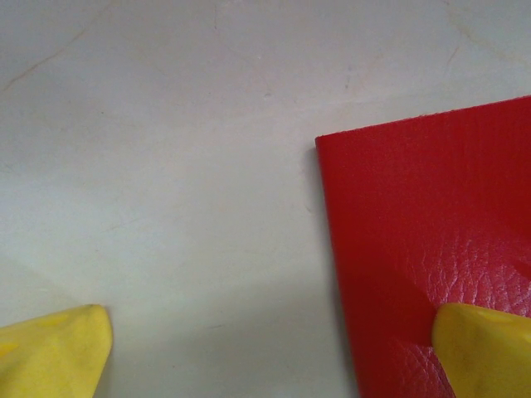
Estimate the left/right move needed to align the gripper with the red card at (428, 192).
Just about 0.045 m to the right.
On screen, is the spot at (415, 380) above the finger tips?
No.
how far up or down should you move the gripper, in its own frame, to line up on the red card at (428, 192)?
It's 0.033 m up in the gripper's frame.
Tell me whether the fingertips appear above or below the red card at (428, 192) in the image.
The fingertips appear below the red card at (428, 192) in the image.
